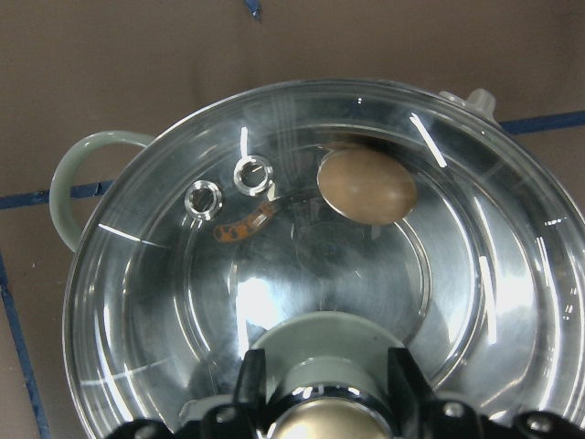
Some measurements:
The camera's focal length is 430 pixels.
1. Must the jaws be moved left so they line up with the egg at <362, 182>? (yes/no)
no
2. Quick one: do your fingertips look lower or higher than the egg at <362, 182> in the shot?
lower
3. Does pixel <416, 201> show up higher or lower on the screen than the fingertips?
higher
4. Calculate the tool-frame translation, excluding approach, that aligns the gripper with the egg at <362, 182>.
26 mm right, 69 mm up
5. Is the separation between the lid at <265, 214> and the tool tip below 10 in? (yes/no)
yes
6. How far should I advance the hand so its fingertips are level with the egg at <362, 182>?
83 mm
